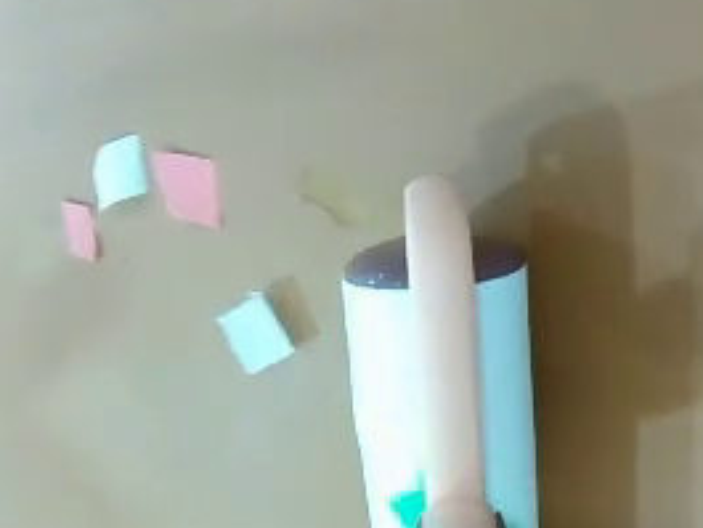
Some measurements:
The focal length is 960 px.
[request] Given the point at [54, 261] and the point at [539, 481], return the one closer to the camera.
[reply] The point at [539, 481].
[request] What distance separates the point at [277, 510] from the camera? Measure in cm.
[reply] Around 32.8 cm.
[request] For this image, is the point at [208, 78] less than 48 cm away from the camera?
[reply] Yep.
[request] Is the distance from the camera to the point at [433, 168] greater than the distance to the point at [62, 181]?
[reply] Nope.
